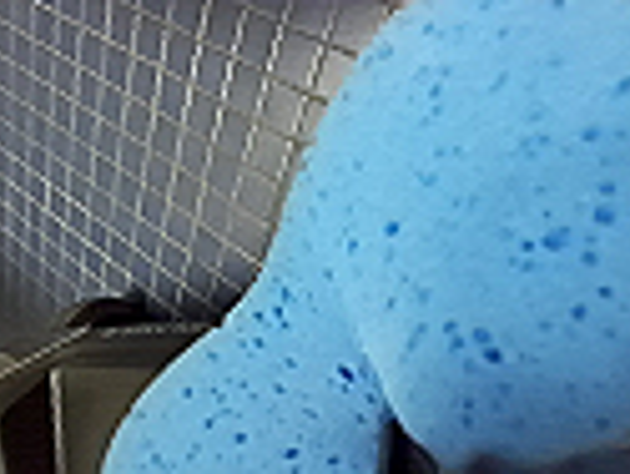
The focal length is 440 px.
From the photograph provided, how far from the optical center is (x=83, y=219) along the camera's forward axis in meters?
0.72

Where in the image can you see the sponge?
(541, 214)

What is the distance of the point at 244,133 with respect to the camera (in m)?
0.50

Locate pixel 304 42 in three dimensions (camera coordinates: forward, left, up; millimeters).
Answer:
(424, 9, 186)

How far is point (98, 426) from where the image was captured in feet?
1.19

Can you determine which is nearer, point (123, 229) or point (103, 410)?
point (103, 410)

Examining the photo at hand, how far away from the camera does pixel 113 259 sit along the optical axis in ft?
2.31

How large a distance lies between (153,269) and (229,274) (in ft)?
0.50

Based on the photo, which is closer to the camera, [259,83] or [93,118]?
[259,83]

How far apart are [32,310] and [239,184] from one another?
625mm

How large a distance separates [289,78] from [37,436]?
0.40 metres

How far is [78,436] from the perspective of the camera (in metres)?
0.38

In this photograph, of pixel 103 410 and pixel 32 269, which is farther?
pixel 32 269

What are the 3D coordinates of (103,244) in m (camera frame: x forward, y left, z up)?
(0.708, 0.328, -0.012)

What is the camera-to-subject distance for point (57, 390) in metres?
0.40

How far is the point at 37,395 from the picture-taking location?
0.41 metres

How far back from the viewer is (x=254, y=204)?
516 mm

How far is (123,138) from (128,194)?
78 millimetres
